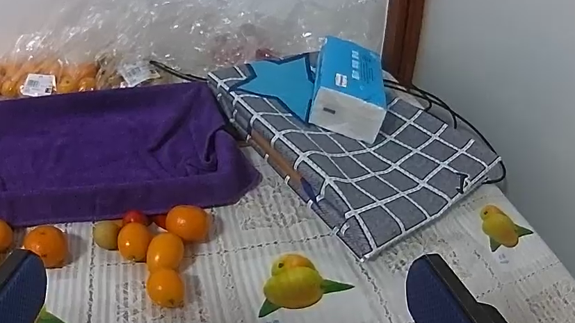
Prompt: width check, the tissue box at (347, 100) vs 3.9 centimetres: is it wider
Response: yes

Prompt: camera to the tissue box at (347, 100) distance pls
Response: 48.1 centimetres

Prompt: Please tell me the depth of the purple cloth at (81, 156) as seen from the camera.
Response: 49.9 centimetres

